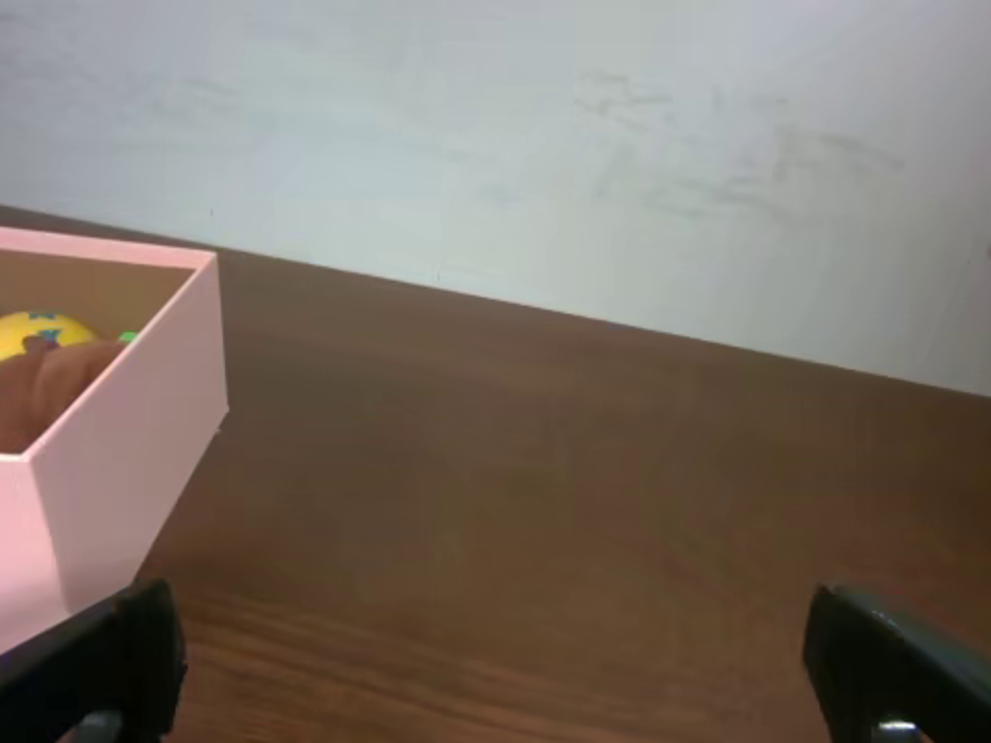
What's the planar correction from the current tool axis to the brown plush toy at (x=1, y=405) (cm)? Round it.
left: 21 centimeters; down: 6 centimeters

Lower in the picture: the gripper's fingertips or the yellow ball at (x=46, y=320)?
the gripper's fingertips

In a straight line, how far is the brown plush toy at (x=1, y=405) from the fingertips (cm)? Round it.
27 centimeters

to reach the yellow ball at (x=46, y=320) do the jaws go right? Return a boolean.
false

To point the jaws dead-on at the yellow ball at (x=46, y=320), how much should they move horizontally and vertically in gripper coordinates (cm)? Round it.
left: 24 centimeters; down: 5 centimeters

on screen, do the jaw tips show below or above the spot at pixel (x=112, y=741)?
above

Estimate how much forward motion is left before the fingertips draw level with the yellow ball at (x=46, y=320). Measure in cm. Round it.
25 centimeters

